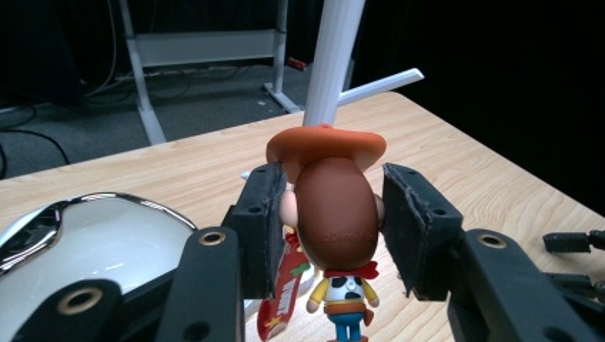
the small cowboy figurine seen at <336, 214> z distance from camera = 8.8 cm
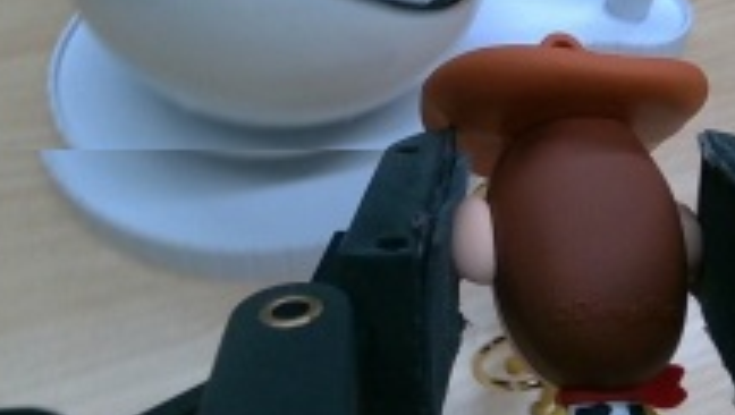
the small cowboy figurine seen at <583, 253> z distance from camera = 8.4 cm
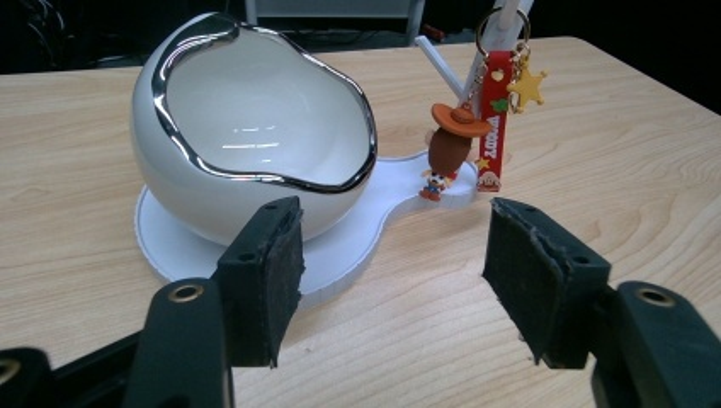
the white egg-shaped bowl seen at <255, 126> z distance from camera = 25.3 cm
